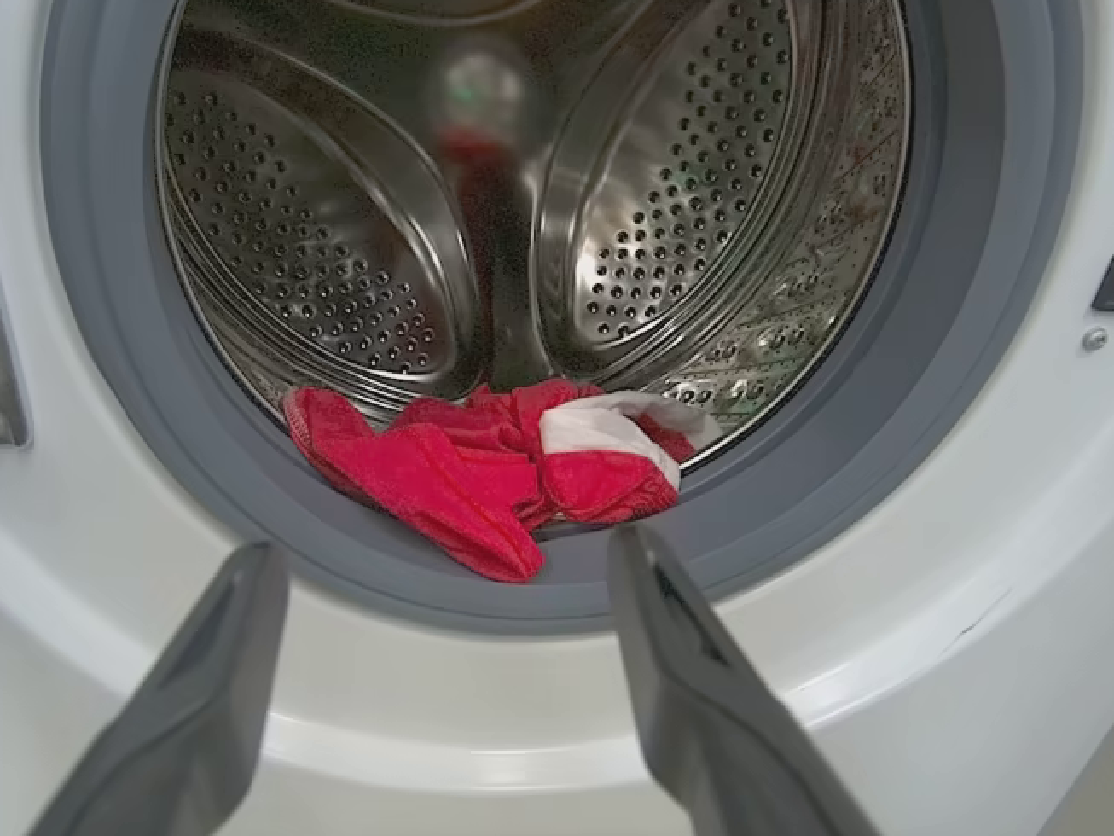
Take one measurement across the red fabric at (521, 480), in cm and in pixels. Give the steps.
Real size: about 14.7 cm
Opposite edges: (337, 487), (663, 476)
Size in the image = sqrt((663 - 337)^2 + (487 - 476)^2) = 326 px
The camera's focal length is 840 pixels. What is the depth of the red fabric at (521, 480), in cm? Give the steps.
Distance from the camera = focal length * real size / size in the image = 840 * 14.7 / 326 = 37.9 cm
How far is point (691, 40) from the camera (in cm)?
55.1
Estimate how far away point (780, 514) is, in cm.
33.3
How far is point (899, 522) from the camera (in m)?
0.336
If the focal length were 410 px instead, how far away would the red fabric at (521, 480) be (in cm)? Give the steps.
Distance from the camera = focal length * real size / size in the image = 410 * 14.7 / 326 = 18.5 cm
